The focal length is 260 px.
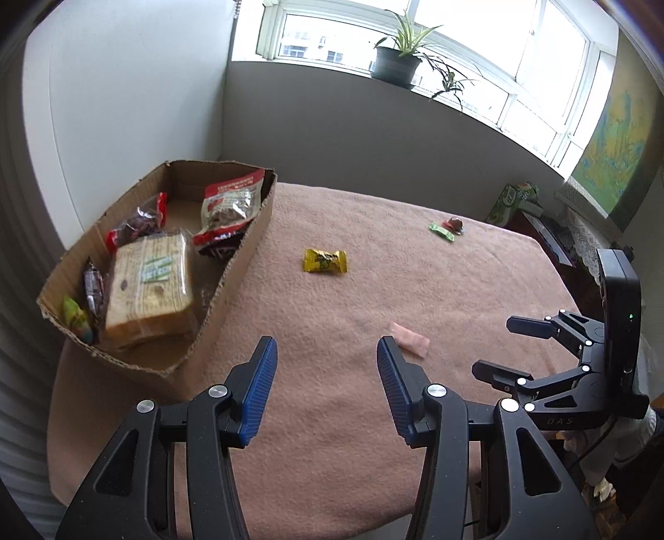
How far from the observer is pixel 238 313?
21.6cm

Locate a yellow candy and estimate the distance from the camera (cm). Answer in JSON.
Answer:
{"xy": [325, 262], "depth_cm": 27.0}

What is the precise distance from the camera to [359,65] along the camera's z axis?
3.418 ft

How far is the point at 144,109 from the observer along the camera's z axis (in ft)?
0.776

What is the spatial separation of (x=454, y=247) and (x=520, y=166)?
2.688 feet

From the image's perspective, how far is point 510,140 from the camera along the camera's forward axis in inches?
26.76

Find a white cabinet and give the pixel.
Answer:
(125, 104)

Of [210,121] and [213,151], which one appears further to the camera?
[213,151]

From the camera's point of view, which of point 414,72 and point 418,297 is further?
point 414,72

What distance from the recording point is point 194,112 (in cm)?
41.4

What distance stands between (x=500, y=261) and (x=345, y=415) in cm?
38.0

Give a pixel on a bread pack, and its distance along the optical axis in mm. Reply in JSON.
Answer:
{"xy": [150, 287], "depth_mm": 168}

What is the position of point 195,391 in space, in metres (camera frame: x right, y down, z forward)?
(-0.097, 0.084, 0.156)

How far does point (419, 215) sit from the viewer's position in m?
0.404

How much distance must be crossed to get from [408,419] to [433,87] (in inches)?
66.43

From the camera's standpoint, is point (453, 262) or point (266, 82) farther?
point (266, 82)

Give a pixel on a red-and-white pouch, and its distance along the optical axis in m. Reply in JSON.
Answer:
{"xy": [228, 208], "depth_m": 0.230}

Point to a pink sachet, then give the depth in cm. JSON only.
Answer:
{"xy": [409, 345], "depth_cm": 22.3}

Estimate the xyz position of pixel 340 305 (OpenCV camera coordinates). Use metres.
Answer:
(0.012, 0.027, 0.246)

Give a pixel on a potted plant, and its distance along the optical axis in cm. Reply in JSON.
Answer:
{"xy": [394, 62], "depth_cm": 52.7}

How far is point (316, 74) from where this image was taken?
54.6 cm

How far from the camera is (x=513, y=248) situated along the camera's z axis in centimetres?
42.3

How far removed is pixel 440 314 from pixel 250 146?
719mm
